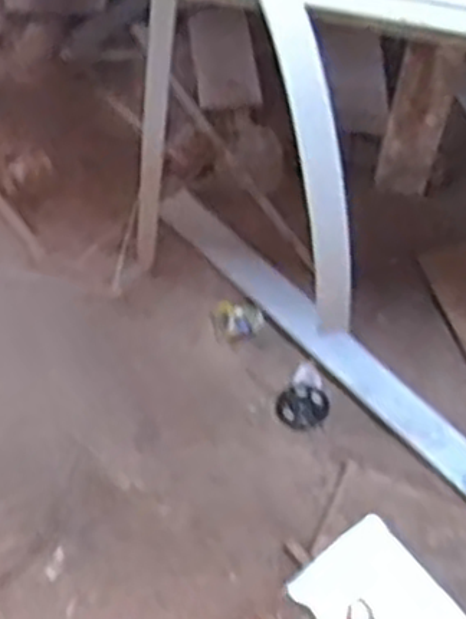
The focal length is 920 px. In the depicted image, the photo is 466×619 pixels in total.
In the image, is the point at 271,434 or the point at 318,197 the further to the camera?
the point at 271,434

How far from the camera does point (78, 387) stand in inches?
75.92

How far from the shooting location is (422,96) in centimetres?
203.6

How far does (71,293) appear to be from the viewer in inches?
78.64

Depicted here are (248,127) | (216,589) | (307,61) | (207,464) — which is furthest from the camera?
(248,127)

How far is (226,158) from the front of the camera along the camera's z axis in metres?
2.253

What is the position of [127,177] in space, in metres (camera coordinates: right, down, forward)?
(-0.260, -0.325, 2.232)

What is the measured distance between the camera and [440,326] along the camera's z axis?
2012 millimetres

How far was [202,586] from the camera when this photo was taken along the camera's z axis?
1.696 metres

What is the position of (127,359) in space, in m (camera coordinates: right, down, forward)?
(-0.222, 0.103, 1.949)

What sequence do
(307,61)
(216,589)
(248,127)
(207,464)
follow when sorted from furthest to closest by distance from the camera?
(248,127) > (207,464) > (216,589) > (307,61)

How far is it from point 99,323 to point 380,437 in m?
0.625

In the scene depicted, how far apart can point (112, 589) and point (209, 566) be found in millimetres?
176

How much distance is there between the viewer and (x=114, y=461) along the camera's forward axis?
1.855 meters

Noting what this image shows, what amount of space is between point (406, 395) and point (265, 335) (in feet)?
1.044

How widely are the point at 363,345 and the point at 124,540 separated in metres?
0.617

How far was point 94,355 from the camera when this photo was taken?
194.8cm

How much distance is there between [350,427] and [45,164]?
3.440ft

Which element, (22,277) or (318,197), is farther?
(22,277)

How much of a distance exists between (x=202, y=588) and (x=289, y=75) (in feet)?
3.058

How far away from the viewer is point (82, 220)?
2.183 meters

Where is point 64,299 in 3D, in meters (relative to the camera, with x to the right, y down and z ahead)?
(-0.365, -0.023, 1.992)

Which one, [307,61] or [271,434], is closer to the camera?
[307,61]
